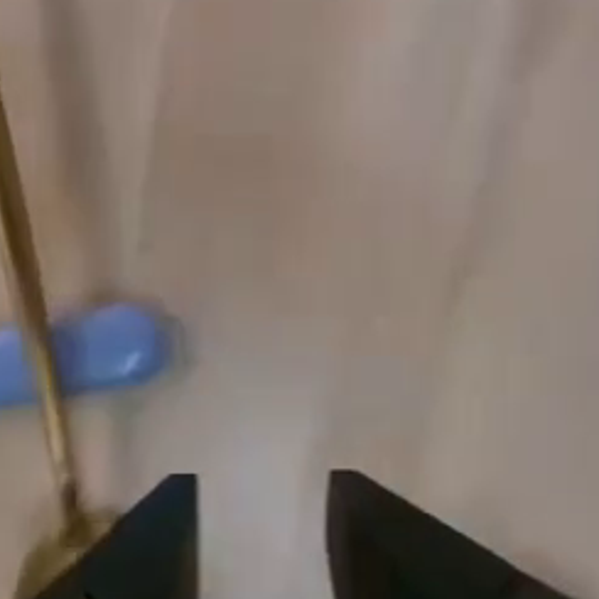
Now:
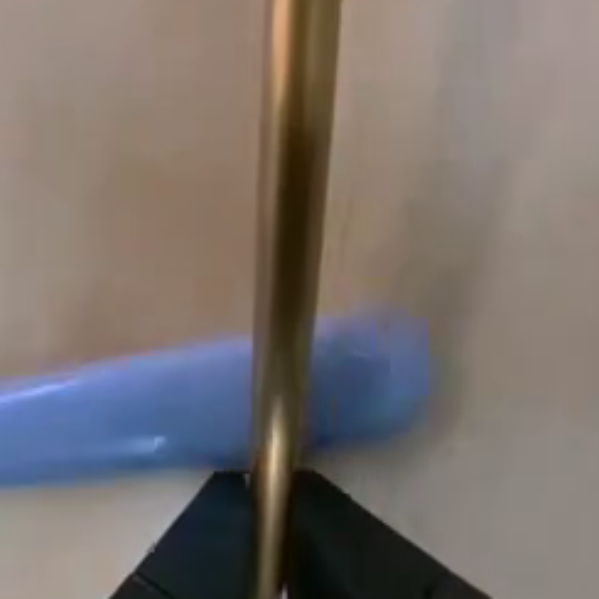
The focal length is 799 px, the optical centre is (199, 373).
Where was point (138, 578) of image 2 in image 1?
on the gripper
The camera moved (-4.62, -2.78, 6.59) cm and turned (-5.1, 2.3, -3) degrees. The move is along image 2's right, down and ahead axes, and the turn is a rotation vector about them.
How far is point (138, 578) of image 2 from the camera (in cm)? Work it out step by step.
In image 1: it moves with the camera, so can't triangulate
Estimated depth ≈ 7.3 cm
